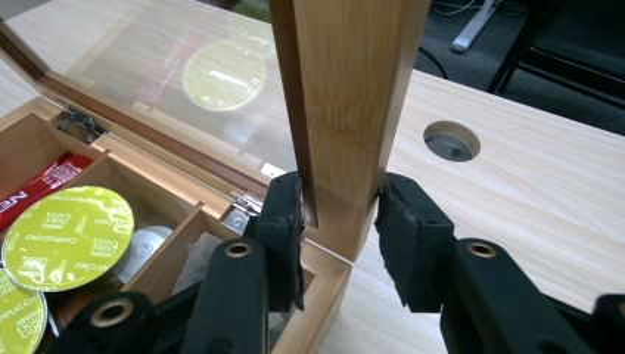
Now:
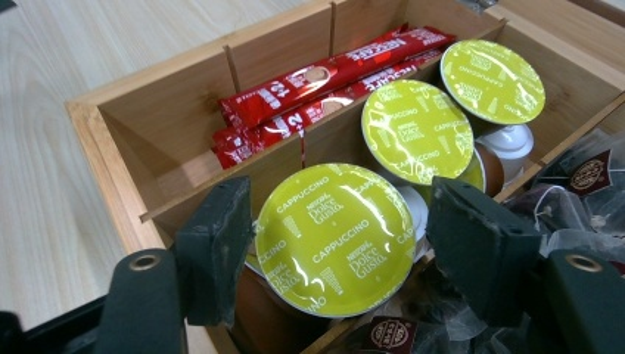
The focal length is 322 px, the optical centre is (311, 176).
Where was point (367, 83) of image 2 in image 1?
out of view
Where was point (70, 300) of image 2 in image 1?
out of view
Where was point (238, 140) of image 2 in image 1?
out of view
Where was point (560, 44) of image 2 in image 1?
[153, 166]
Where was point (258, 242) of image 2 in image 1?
out of view
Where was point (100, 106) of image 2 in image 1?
out of view
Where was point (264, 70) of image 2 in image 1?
out of view
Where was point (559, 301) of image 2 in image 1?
on the gripper
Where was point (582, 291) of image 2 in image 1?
on the gripper
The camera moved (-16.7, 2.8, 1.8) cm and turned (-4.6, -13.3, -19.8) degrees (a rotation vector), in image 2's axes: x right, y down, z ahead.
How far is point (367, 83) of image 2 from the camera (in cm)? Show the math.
In image 1: out of view, so can't triangulate
Estimated depth ~ 18.5 cm
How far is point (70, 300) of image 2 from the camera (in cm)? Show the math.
In image 1: out of view, so can't triangulate
Estimated depth ~ 17.2 cm
